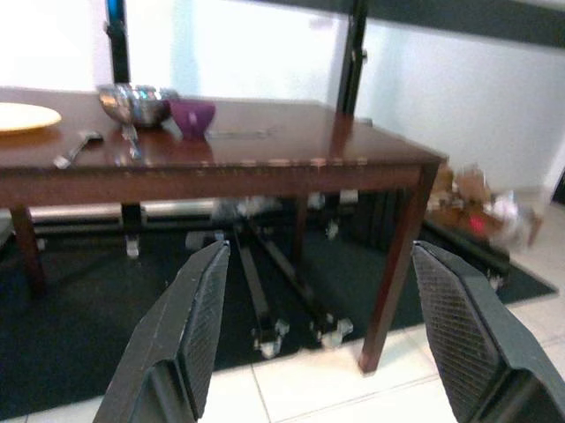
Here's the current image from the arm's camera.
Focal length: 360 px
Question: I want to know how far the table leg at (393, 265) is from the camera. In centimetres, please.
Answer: 80 cm, roughly.

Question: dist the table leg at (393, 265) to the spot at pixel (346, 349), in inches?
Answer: I get 16 in.

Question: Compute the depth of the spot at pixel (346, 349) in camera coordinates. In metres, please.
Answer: Roughly 1.07 m from the viewpoint.

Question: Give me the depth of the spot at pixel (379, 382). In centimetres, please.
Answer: 98 cm or so.

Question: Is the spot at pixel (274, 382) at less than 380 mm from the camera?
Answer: nope

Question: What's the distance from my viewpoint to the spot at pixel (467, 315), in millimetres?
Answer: 79 mm, roughly.

